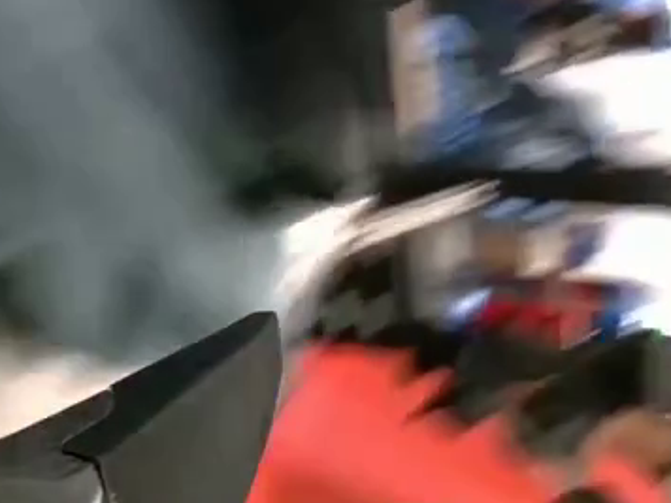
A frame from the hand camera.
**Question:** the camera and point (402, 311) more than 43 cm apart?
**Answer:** Yes.

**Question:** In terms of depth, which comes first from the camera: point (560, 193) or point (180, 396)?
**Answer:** Out of point (560, 193) and point (180, 396), closest to the camera is point (180, 396).

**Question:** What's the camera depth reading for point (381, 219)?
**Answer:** The estimated depth of point (381, 219) from the camera is 61.1 cm.

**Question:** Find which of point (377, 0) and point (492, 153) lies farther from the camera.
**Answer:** Checking point (377, 0) against point (492, 153), the farther from the camera turns out to be point (492, 153).

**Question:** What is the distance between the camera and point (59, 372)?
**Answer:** In camera coordinates, point (59, 372) has a depth of 28.6 cm.

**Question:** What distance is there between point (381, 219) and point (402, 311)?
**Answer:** Between point (381, 219) and point (402, 311), the distance is 17.0 cm.

